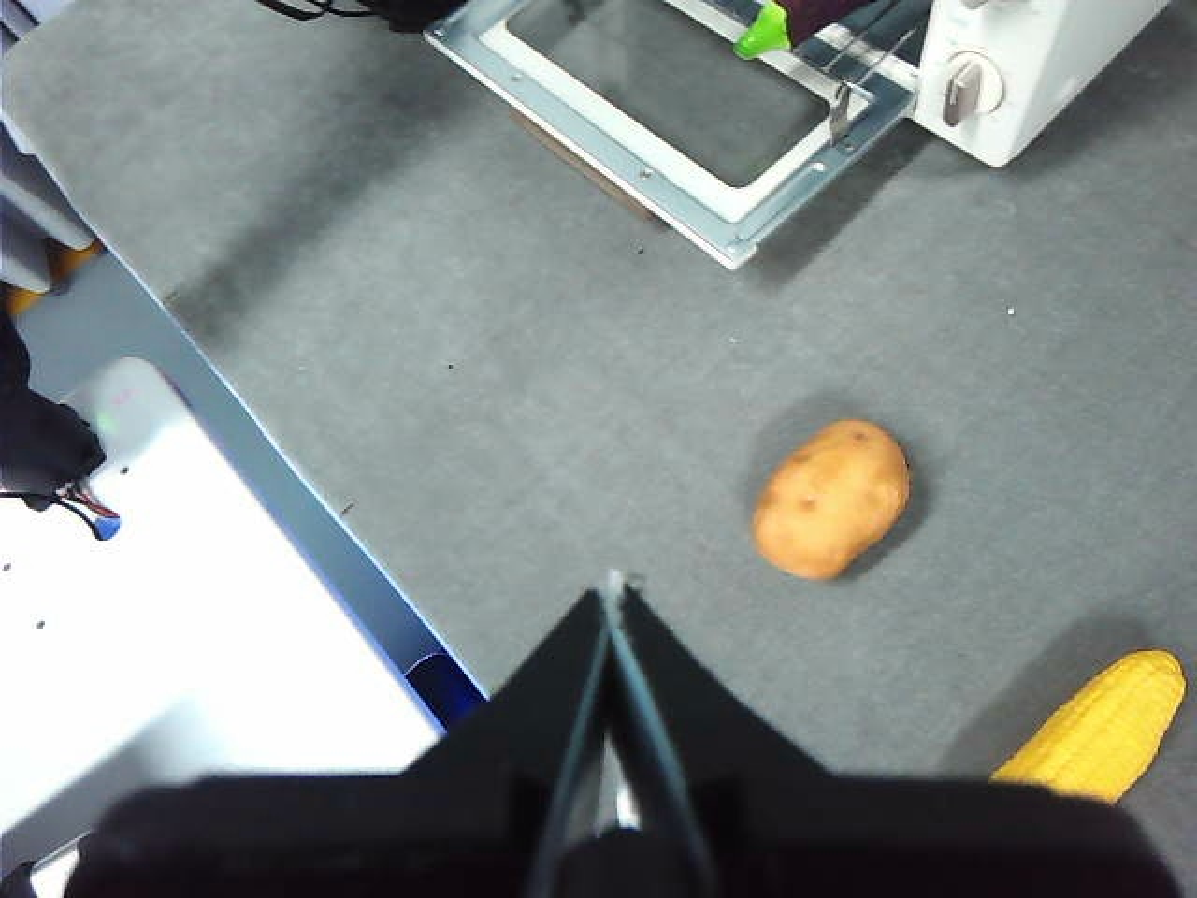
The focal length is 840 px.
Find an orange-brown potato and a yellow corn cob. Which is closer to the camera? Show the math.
Orange-brown potato: at (836, 494), depth ≈ 41.6 cm
Yellow corn cob: at (1095, 747), depth ≈ 37.2 cm
Comparison: 37.2 < 41.6
Answer: yellow corn cob
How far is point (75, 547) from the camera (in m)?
0.529
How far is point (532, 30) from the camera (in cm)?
63.7
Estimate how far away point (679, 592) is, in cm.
46.8
